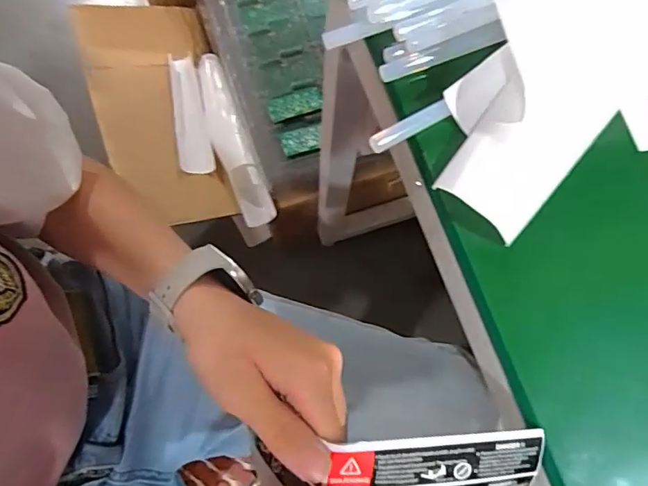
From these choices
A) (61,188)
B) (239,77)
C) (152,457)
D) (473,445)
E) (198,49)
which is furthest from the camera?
(198,49)

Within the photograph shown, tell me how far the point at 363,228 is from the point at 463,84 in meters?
0.744

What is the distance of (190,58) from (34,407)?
77.1 centimetres

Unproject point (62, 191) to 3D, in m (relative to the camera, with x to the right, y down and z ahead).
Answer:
(-0.175, -0.034, 0.329)

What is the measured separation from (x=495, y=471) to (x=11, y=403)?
0.272 meters

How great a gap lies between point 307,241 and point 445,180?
807mm

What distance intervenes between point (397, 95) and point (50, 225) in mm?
262

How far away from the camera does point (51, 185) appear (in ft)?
1.050

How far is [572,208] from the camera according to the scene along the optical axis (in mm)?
460

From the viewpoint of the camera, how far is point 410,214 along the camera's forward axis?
104.4 cm

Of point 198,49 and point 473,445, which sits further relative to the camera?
point 198,49

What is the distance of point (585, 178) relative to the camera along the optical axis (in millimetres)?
441

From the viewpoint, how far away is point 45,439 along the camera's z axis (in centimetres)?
31.0

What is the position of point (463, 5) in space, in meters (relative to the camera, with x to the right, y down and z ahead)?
(0.093, -0.159, 0.329)

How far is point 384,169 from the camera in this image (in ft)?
2.939

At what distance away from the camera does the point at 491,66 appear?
1.023ft

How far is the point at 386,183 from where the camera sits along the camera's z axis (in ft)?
3.046

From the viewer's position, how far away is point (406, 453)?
0.248m

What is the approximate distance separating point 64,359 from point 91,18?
76.9 cm

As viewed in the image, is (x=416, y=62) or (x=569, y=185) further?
(x=569, y=185)

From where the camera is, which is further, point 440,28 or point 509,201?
point 440,28

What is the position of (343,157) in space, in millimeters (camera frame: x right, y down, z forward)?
(26, -115, 667)

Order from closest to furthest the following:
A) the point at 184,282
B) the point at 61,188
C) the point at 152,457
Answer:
the point at 184,282
the point at 61,188
the point at 152,457
